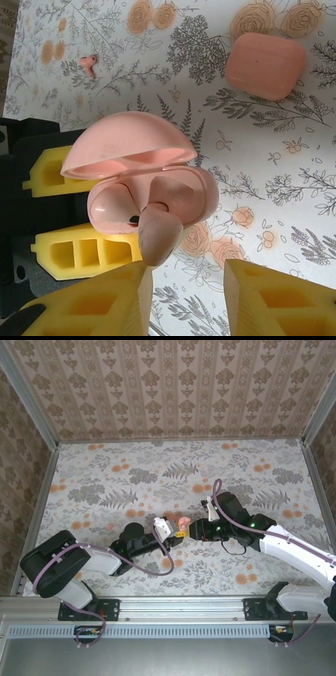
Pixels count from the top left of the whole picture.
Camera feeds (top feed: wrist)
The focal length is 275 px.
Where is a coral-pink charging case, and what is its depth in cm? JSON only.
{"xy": [168, 183], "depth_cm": 9.7}
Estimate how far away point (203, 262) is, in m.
0.255
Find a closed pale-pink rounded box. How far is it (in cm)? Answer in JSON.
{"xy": [265, 64], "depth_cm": 20.2}
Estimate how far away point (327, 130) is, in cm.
19.5
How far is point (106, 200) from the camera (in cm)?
9.4
